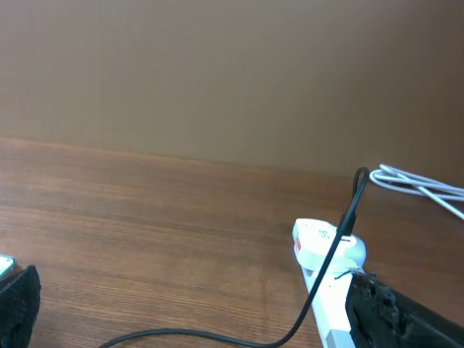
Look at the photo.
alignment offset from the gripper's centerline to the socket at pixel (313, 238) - right by 0.13 metres, down by 0.15 metres
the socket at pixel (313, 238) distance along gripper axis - 0.23 metres
